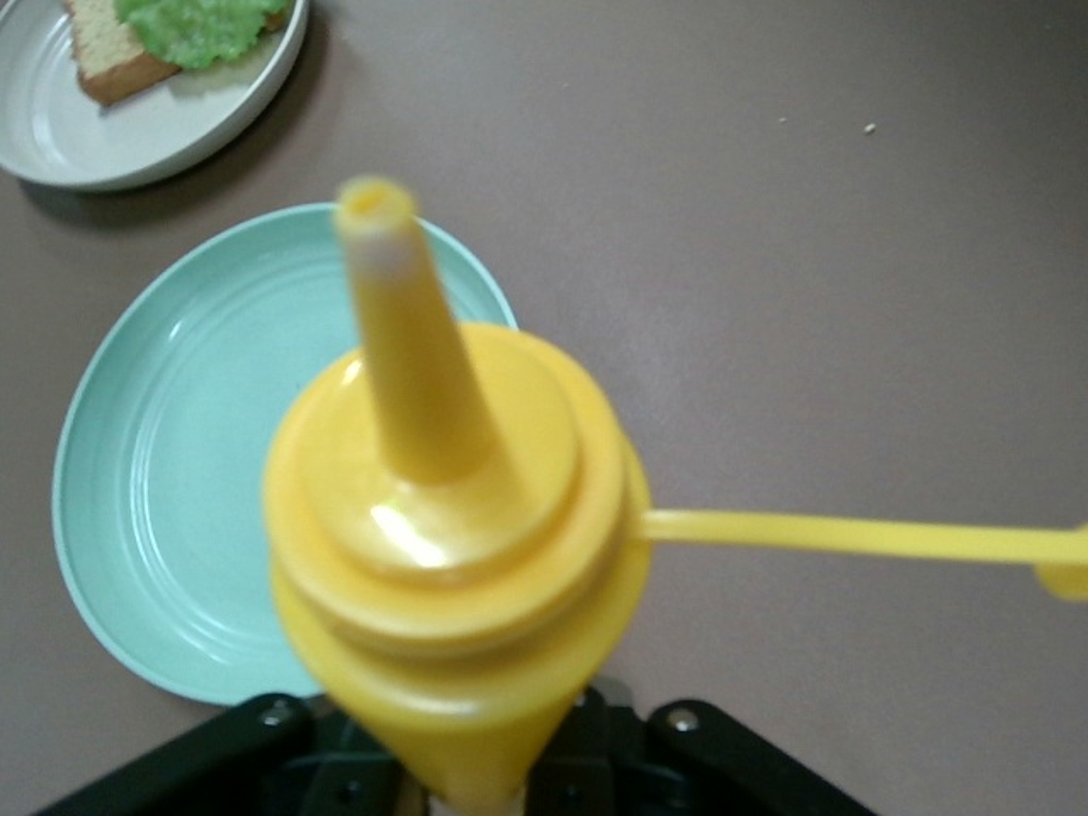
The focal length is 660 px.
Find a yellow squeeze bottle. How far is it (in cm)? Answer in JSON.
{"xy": [459, 497], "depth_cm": 7.2}
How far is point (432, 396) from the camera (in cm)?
6.7
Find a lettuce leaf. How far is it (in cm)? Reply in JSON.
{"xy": [191, 34], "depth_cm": 34.1}
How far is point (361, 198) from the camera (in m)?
0.064
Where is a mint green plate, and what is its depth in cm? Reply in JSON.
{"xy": [187, 390], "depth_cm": 28.8}
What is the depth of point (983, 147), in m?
0.263
